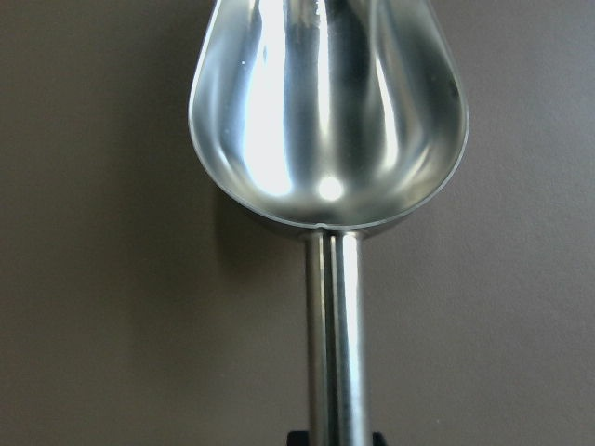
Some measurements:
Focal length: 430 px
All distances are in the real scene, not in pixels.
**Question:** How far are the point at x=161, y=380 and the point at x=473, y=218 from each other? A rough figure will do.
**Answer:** approximately 15 cm

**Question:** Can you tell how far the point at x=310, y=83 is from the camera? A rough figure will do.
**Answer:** approximately 16 cm

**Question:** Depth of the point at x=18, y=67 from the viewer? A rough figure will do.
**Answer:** approximately 20 cm

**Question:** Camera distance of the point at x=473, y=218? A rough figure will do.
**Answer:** approximately 19 cm

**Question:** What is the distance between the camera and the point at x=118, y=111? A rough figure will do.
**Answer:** approximately 20 cm

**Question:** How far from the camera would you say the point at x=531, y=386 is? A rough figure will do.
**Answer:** approximately 18 cm

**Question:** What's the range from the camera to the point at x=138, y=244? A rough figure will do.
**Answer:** approximately 19 cm

